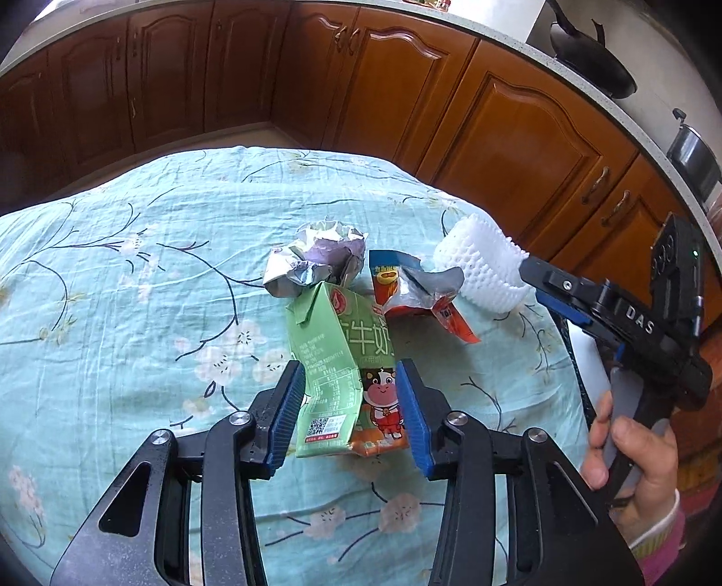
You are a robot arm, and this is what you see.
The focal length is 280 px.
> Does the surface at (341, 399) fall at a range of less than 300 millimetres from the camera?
yes
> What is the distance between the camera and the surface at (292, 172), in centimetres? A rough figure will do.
about 34 centimetres
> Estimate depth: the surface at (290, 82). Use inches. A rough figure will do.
about 37 inches
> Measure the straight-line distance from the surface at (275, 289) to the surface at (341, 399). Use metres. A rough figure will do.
about 0.06 metres
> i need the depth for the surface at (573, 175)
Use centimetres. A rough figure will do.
about 42 centimetres
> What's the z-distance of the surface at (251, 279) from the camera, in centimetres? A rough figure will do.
about 18 centimetres
